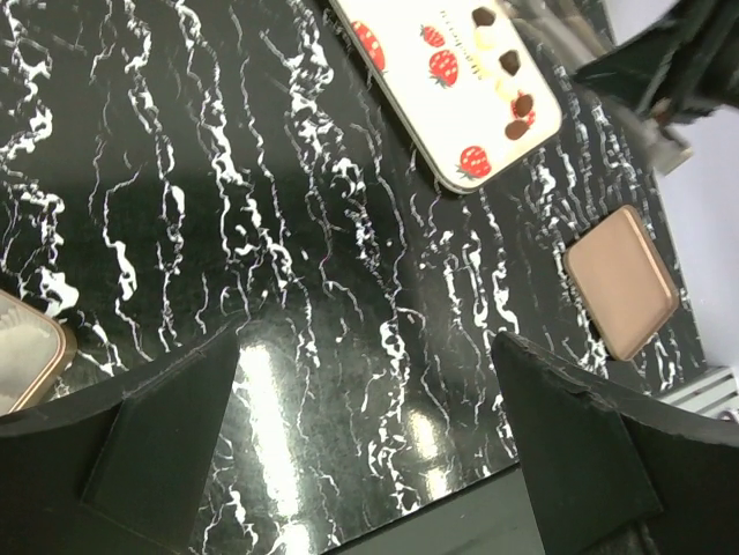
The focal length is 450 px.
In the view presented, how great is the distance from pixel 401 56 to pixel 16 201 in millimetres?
445

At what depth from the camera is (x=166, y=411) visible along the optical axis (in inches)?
3.88

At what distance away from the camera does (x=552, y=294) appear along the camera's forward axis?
24.26 inches

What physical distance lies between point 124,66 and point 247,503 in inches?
16.88

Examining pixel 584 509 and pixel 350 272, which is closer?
pixel 584 509

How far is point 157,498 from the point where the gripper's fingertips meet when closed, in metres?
0.075

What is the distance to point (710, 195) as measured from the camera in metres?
0.732

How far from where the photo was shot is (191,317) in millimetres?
417

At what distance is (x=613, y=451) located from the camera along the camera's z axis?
0.079 metres

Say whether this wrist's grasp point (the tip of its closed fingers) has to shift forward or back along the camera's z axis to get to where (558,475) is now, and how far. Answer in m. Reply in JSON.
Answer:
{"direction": "back", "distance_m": 0.048}

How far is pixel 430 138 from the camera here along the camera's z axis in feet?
1.853

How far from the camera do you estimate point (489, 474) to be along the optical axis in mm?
527

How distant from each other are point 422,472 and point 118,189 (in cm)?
41.8

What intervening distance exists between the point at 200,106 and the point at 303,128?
4.24 inches

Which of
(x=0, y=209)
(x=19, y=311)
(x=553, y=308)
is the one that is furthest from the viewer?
(x=553, y=308)

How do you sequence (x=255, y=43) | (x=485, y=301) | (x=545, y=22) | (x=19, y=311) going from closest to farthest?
(x=19, y=311) < (x=545, y=22) < (x=255, y=43) < (x=485, y=301)

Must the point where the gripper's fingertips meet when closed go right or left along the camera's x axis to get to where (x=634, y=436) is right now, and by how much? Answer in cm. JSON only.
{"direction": "right", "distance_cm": 4.5}

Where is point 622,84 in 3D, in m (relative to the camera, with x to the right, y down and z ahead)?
(0.205, -0.160, 0.363)

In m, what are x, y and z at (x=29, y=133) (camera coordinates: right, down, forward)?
(-0.296, -0.128, 0.386)

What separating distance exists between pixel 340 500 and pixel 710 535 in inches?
17.16

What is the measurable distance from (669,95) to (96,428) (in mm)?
412

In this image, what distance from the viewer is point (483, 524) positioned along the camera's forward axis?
50.7 cm

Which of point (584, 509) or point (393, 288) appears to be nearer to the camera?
point (584, 509)

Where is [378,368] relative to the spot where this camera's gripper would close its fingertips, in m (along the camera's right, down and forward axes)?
(0.009, 0.074, 0.340)

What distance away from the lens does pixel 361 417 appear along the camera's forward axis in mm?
472

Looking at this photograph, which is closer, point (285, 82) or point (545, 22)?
point (545, 22)

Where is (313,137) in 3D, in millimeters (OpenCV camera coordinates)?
(-64, -161, 501)
